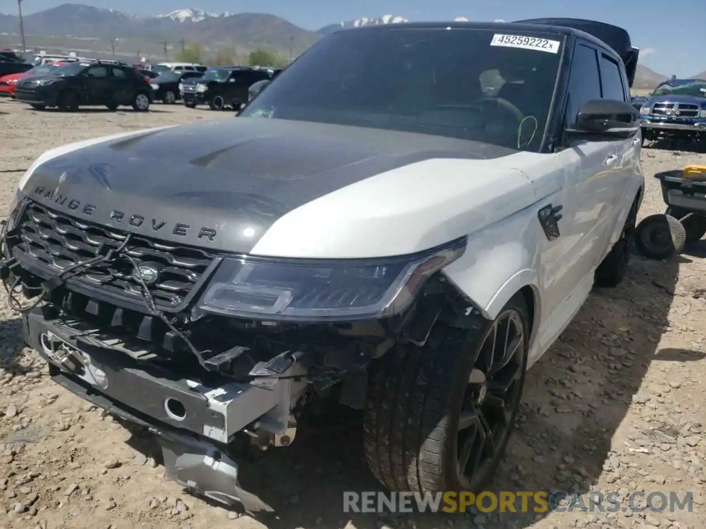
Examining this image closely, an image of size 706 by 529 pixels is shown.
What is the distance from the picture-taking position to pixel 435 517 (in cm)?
251

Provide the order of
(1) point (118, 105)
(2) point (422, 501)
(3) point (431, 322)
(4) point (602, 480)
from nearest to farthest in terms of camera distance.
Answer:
(3) point (431, 322) → (2) point (422, 501) → (4) point (602, 480) → (1) point (118, 105)

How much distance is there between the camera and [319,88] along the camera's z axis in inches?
135

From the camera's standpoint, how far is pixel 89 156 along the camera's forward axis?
247 centimetres

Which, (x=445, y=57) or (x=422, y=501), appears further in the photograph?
(x=445, y=57)

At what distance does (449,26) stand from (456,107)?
2.00 feet

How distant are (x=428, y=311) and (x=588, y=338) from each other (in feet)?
9.13

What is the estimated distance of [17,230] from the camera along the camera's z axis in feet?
8.11

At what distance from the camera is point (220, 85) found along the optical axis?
951 inches

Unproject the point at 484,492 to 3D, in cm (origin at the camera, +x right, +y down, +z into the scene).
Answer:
(56, 97, 270)

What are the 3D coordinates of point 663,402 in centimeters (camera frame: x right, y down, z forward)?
(177, 79, 361)

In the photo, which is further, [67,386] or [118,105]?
[118,105]

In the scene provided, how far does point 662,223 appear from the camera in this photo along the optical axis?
6397mm

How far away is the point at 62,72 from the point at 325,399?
797 inches

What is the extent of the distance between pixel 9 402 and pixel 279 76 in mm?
2289

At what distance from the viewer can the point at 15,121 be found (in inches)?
600

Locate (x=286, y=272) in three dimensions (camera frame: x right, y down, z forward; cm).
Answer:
(-19, 2, 184)

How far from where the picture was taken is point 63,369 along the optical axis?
2272mm

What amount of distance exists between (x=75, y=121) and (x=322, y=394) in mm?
16214

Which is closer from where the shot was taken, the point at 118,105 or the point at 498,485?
the point at 498,485

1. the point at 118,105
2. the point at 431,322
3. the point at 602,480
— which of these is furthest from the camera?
the point at 118,105

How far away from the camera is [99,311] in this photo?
6.88ft

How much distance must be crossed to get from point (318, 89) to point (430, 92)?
2.12ft
